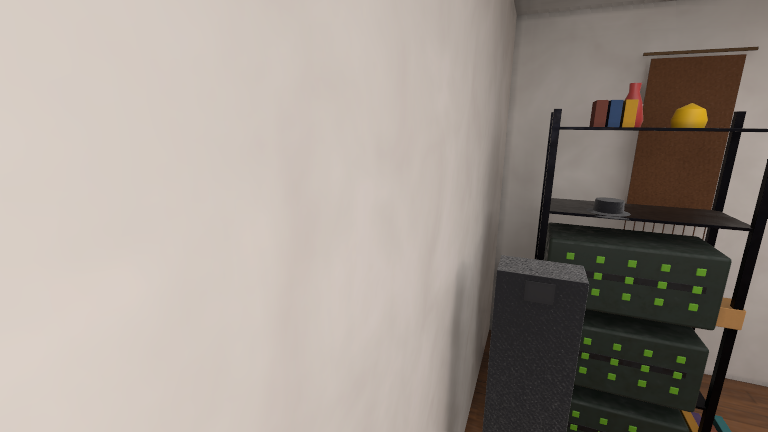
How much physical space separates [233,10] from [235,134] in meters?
0.098

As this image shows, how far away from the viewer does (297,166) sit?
398mm

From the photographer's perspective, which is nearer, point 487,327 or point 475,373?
point 475,373

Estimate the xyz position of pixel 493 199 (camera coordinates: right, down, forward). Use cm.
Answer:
(76.6, -11.5, 256.4)

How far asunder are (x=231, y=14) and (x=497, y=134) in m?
2.276

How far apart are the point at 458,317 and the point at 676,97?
2.234 meters

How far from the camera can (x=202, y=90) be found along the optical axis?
0.277m

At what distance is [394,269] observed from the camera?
28.89 inches

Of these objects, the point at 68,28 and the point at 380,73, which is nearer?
the point at 68,28

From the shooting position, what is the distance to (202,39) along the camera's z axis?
0.273 meters

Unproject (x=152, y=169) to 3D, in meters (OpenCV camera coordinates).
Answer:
(-0.156, -0.031, 0.247)

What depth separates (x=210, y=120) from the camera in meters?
0.287

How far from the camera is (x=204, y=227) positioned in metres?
0.291

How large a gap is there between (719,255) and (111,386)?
2.195 metres

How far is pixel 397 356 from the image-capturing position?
812mm

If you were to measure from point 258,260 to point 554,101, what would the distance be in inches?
119.88

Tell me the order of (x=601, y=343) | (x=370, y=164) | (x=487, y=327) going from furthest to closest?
(x=487, y=327), (x=601, y=343), (x=370, y=164)

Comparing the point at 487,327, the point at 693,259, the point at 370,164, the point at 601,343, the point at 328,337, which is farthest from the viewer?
the point at 487,327

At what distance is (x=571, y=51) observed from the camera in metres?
2.750

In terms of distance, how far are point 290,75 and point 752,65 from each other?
10.891 feet

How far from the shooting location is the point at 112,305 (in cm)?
23.1

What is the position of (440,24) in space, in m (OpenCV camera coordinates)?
(0.134, -0.453, 0.867)

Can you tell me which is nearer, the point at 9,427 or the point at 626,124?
the point at 9,427
